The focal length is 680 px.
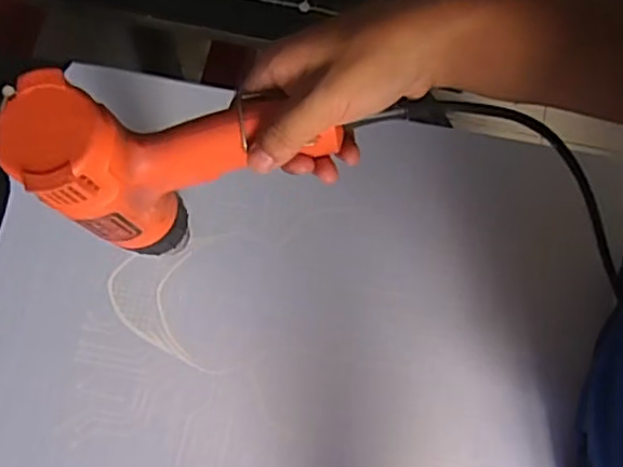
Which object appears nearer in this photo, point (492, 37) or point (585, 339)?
point (492, 37)

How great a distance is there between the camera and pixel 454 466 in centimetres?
52.3

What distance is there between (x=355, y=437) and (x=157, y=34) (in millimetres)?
439

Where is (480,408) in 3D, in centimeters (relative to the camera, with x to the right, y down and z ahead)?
(13.9, 14.3, 53.9)

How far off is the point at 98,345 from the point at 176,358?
0.064 metres

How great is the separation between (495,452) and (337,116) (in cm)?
31.4

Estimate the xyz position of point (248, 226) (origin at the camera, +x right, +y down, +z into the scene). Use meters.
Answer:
(-0.054, -0.005, 0.591)

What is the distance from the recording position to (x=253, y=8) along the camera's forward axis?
698mm

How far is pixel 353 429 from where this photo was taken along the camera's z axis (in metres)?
0.540

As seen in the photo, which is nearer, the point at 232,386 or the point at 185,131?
the point at 185,131

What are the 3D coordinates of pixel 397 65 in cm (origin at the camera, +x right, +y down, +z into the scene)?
(4.5, -8.6, 35.7)

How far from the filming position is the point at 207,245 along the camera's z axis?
57.9 cm

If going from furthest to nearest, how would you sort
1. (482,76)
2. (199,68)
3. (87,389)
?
(199,68)
(87,389)
(482,76)

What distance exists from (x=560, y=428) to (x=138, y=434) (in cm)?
33.7

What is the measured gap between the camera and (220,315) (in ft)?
1.850

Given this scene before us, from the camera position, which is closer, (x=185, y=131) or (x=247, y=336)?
(x=185, y=131)

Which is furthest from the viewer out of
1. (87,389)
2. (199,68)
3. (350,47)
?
(199,68)

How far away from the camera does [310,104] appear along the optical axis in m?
0.359

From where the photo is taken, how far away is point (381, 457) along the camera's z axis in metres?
0.530

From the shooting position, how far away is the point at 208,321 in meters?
0.561

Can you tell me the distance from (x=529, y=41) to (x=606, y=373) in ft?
0.704

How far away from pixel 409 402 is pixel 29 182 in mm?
339

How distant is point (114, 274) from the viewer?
1.872 ft
